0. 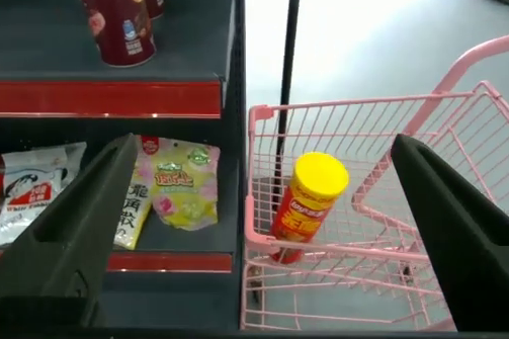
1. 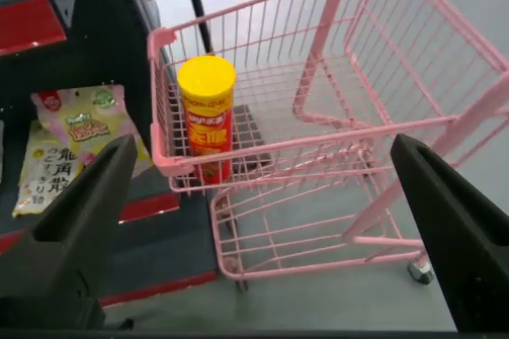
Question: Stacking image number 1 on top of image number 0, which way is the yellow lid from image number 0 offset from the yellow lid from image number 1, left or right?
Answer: right

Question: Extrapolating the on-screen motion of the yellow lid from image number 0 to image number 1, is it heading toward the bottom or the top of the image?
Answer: the top

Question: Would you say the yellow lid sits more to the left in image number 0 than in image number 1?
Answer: no

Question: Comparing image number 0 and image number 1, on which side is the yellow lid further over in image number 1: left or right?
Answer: left

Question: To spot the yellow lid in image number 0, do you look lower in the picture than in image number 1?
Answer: yes

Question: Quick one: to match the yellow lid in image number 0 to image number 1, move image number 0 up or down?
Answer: up

